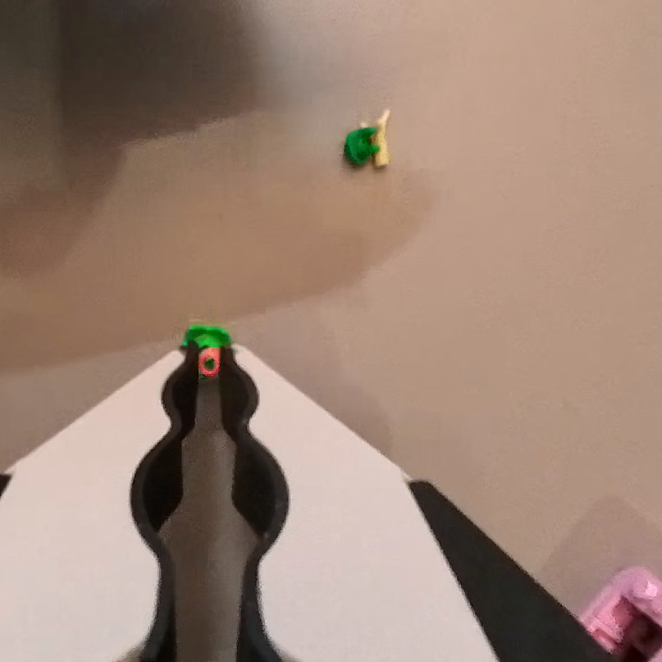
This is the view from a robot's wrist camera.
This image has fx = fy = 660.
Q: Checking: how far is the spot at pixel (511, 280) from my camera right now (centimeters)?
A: 17.5 cm
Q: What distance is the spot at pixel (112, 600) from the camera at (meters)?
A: 0.069 m
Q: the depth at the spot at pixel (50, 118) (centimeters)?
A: 16.5 cm
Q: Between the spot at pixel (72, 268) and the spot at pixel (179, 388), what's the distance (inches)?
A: 2.7 in
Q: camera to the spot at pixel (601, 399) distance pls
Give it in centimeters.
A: 17.7 cm
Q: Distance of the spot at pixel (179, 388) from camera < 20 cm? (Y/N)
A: Y
